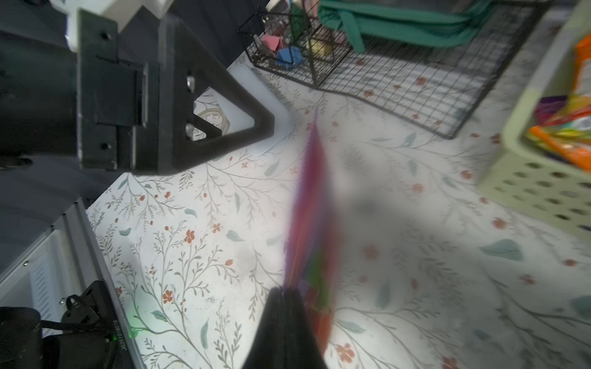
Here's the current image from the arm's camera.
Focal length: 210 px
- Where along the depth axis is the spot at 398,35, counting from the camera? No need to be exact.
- 0.23 meters
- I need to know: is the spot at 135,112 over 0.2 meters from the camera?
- no
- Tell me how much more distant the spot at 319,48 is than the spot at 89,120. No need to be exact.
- 0.30 meters
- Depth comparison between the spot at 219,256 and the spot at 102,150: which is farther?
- the spot at 219,256
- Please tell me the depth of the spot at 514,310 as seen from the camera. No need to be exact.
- 0.19 meters
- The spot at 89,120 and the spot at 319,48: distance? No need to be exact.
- 0.39 meters
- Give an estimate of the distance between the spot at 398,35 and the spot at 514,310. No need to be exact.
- 0.28 meters
